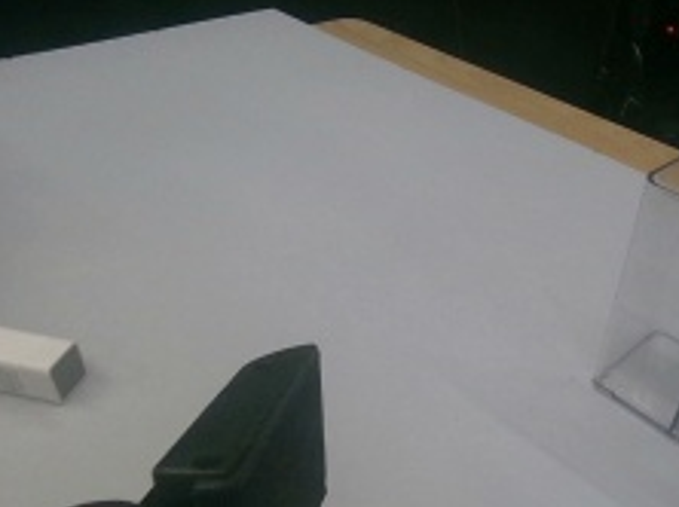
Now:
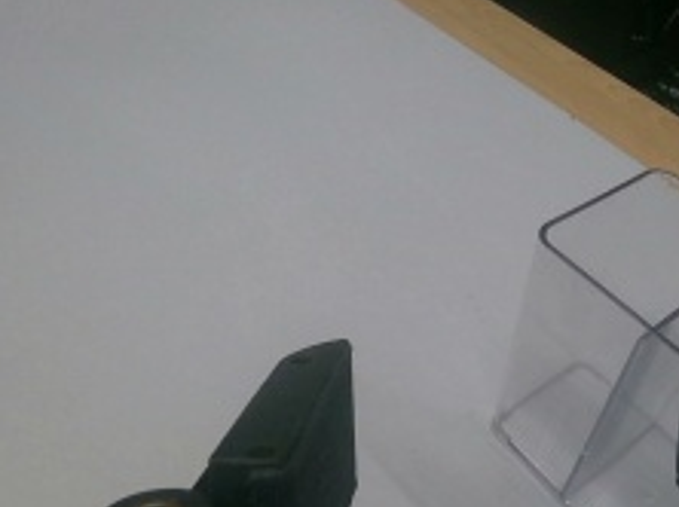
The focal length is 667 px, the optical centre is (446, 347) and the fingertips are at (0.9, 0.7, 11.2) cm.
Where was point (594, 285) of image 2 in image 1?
out of view
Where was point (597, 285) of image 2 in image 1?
out of view
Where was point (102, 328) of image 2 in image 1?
[229, 332]
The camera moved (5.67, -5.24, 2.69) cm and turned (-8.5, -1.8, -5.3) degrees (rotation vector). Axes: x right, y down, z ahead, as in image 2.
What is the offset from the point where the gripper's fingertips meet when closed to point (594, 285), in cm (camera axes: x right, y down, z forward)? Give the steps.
Match in image 1: out of view, so can't triangulate
Estimated depth ~ 17.9 cm
Right of the camera = (x - centre x) * depth / focal length = (594 - 446) * 17.9 / 667 = 4.0 cm
Down from the camera = (y - centre y) * depth / focal length = (285 - 347) * 17.9 / 667 = -1.7 cm
From the fingertips = (right, down, depth) - fingertips = (4.0, -1.7, 17.9) - (0.9, 0.7, 11.2) = (3.1, -2.4, 6.7) cm
Between the fingers? no
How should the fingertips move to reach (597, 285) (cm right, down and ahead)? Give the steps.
Match in image 1: out of view, so can't triangulate
Estimated depth ~ 18.0 cm
Right of the camera = (x - centre x) * depth / focal length = (597 - 446) * 18.0 / 667 = 4.1 cm
Down from the camera = (y - centre y) * depth / focal length = (285 - 347) * 18.0 / 667 = -1.7 cm
From the fingertips = (right, down, depth) - fingertips = (4.1, -1.7, 18.0) - (0.9, 0.7, 11.2) = (3.2, -2.4, 6.8) cm
Between the fingers? no
